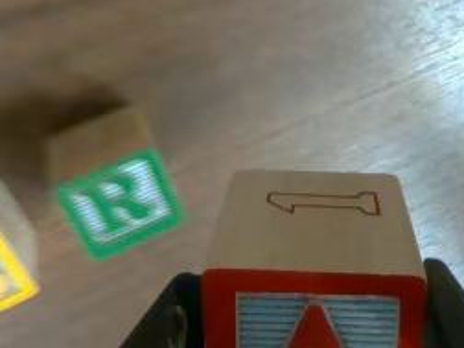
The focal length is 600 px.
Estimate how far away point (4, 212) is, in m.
0.178
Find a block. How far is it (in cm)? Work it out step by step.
Position in the image: (313, 284)
Edge pixels: (203, 297), (424, 297)
Apparent size = 424 - 203 = 221 px
Real size ≈ 3.0 cm
Distance = focal length * real size / apparent size = 600 * 3.0 / 221 = 8.1 cm
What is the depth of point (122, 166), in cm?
17.1
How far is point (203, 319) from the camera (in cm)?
8.2
